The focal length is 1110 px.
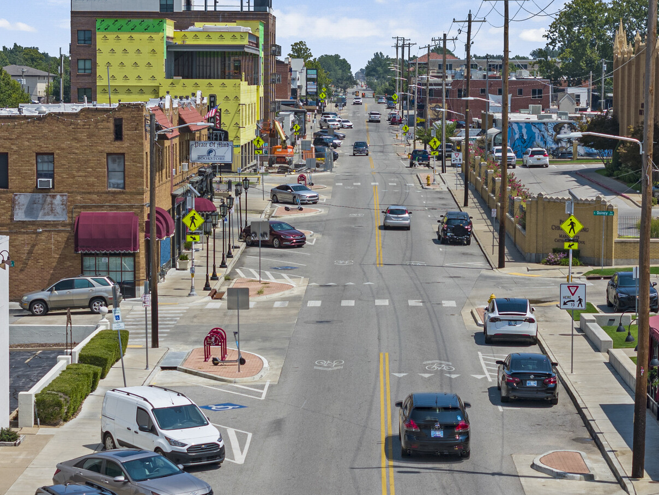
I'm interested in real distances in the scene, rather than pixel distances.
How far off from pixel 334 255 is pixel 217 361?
82.3ft

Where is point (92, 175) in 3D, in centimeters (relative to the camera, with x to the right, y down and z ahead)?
(-1062, -322, 5017)

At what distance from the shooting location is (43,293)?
47.5 meters

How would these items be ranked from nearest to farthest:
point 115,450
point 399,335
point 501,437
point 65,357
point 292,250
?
point 115,450 < point 501,437 < point 65,357 < point 399,335 < point 292,250

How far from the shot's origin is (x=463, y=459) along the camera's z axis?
2733 cm

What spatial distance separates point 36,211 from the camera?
164ft

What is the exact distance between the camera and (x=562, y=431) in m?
30.1

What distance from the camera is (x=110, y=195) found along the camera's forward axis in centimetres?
5017

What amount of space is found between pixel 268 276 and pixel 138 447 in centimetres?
2906

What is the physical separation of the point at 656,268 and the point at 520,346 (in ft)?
53.3

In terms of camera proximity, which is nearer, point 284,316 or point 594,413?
point 594,413

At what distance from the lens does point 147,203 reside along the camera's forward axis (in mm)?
50933

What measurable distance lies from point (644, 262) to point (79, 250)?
101 feet

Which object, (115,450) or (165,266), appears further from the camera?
(165,266)

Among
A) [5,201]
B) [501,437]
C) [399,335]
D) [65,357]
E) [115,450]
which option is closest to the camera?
[115,450]

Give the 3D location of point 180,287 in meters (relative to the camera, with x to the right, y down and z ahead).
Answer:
(-7.13, 1.91, 53.52)

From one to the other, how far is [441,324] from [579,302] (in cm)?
948

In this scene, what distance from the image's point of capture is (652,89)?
24507mm

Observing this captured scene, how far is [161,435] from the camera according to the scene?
26.4 metres

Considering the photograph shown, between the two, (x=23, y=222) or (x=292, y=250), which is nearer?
(x=23, y=222)

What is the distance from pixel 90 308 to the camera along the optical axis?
4784 cm

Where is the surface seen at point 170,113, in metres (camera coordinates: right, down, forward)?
(-8.53, -7.19, 59.92)

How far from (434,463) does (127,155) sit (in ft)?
89.6
